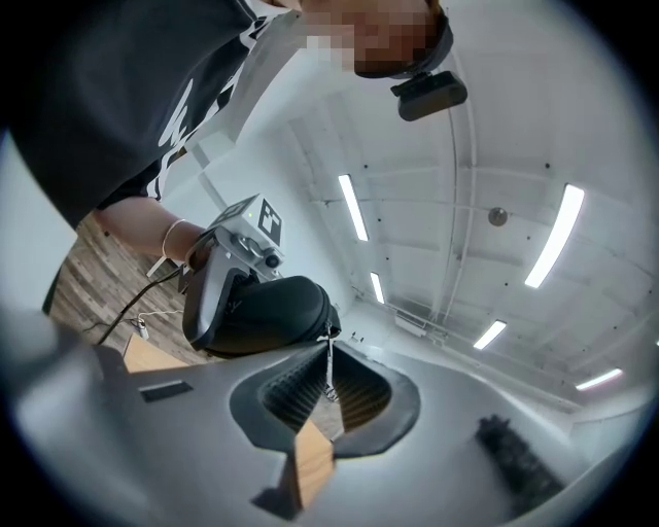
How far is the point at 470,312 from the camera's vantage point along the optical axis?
9.423ft

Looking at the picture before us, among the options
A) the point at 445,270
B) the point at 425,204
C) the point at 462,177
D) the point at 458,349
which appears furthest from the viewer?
the point at 458,349

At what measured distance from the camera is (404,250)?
10.048 ft

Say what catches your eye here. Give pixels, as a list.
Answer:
- case (270, 314)

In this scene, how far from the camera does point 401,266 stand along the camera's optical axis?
3.406 meters

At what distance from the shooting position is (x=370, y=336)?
15.296ft

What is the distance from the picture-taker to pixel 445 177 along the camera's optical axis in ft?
5.286

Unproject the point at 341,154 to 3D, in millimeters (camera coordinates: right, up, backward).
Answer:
(170, 1952, -2415)

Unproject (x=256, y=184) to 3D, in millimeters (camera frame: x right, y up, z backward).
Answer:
(-1430, 1532, -2608)

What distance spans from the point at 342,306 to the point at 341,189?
12.353ft

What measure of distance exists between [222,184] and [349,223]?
2724mm

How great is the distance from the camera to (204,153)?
1.779 m

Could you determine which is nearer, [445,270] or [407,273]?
[445,270]

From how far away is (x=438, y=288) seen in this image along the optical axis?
303.5cm

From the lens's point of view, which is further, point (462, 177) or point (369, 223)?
point (369, 223)

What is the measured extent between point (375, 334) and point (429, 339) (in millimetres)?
1669

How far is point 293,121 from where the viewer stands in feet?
7.726

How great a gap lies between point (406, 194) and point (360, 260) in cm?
235.7
